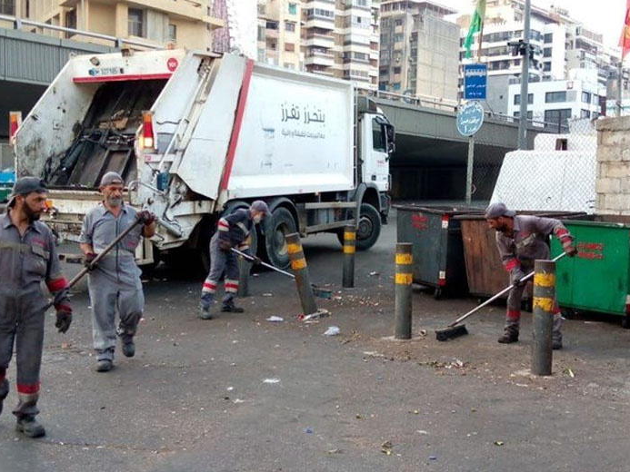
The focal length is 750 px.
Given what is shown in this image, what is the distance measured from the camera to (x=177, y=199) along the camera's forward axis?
32.2 ft

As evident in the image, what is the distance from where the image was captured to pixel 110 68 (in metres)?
10.8

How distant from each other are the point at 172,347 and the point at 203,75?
446 centimetres

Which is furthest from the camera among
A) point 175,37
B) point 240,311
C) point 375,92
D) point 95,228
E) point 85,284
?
point 175,37

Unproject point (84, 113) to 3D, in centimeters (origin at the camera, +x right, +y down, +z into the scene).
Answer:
(-348, -184, 1139)

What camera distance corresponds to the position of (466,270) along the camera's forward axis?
31.2ft

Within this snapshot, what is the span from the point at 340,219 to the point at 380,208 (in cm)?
175

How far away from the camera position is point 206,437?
4.64 m

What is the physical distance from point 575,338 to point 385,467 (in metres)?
3.99

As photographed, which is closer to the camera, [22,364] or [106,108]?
[22,364]

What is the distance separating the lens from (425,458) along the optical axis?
4.26 m

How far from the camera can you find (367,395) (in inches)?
217

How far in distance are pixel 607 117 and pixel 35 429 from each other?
9.77 m

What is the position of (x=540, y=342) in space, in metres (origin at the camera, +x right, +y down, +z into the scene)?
(1.80, 0.85, 5.92)

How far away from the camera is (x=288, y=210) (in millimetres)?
12189

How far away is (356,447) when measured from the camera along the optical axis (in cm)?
446

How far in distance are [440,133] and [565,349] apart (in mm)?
25538

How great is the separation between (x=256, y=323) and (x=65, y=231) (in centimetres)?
330

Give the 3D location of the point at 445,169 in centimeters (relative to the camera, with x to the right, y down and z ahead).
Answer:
(777, -399, 4451)

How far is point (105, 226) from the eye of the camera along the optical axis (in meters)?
6.44

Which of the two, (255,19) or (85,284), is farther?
(255,19)

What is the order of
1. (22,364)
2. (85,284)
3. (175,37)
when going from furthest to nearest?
1. (175,37)
2. (85,284)
3. (22,364)
